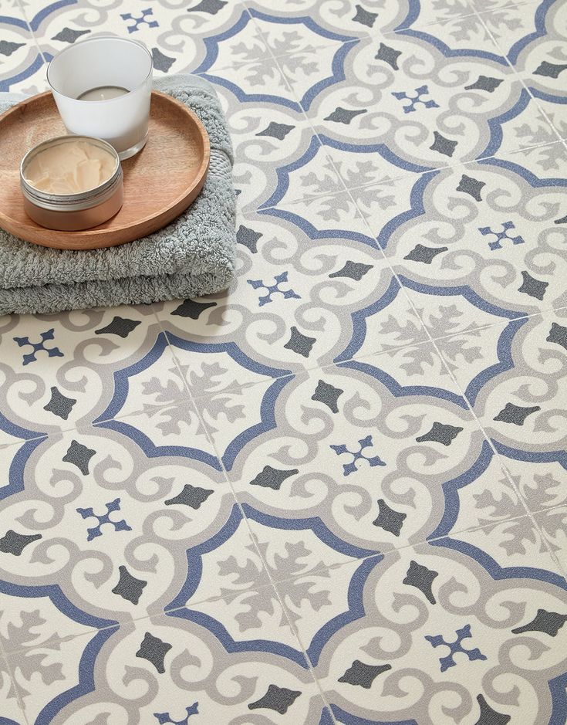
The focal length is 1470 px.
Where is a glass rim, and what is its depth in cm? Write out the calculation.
Pixel: (94, 40)
Opposite edges: (45, 74), (151, 54)
Span in pixels = sqrt((151 - 45)**2 + (74 - 54)**2) = 108 px
True span ~ 8.7 cm
Distance from the camera = focal length * true span / span in pixels = 1470 * 8.7 / 108 = 118.4 cm
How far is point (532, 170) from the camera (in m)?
1.252
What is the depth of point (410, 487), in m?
1.084
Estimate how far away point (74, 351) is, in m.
1.147
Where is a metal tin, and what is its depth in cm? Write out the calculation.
Pixel: (72, 203)
Opposite edges: (23, 196), (123, 191)
Span in pixels = sqrt((123 - 23)**2 + (196 - 191)**2) = 100 px
True span ~ 7.6 cm
Distance from the camera = focal length * true span / span in pixels = 1470 * 7.6 / 100 = 111.7 cm
